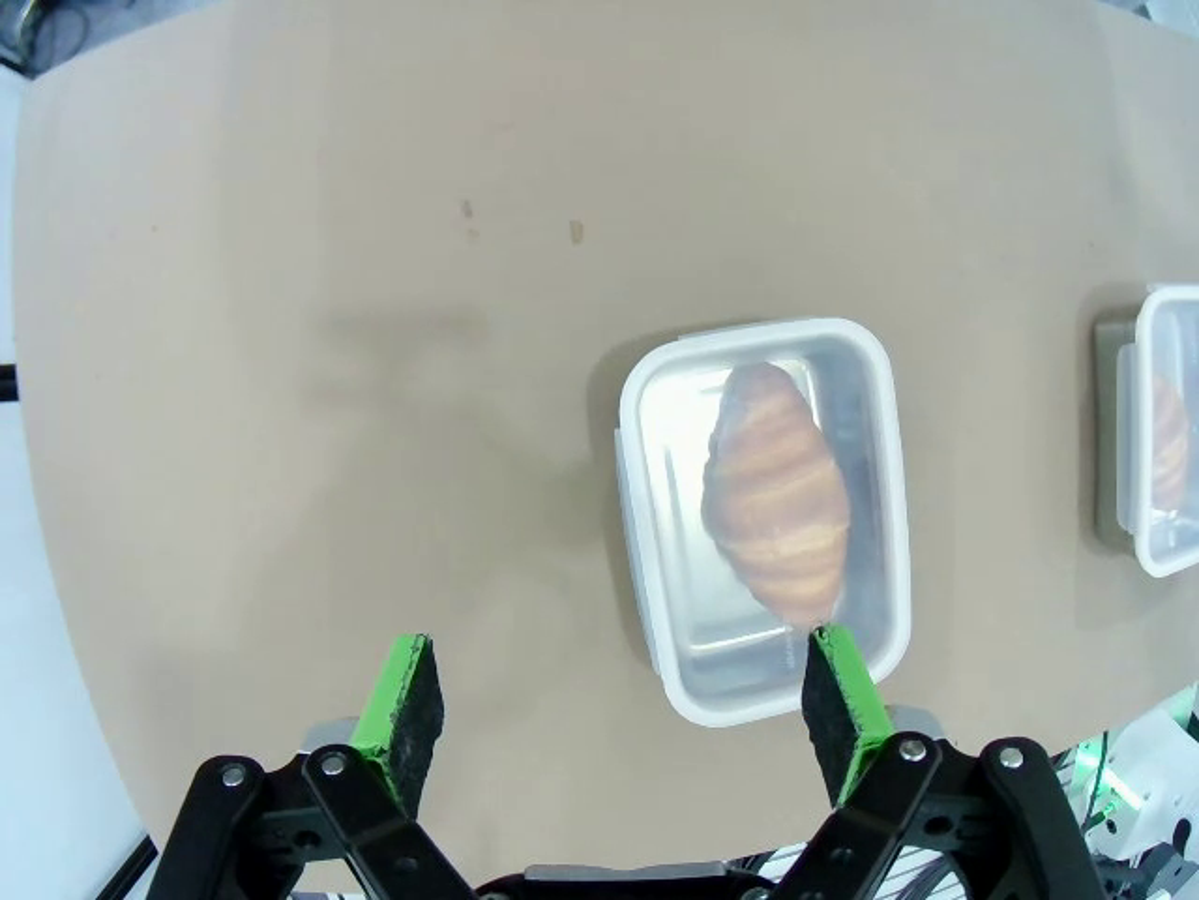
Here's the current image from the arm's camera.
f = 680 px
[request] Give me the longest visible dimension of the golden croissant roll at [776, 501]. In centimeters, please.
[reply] 13.3 centimeters
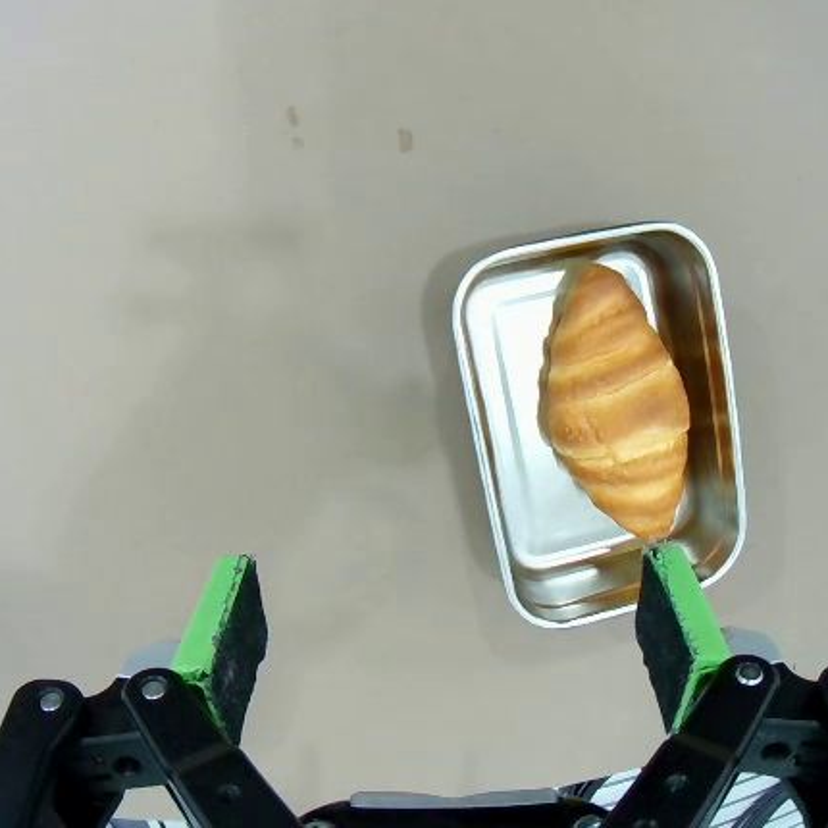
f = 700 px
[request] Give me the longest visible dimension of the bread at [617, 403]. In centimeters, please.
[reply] 11.7 centimeters
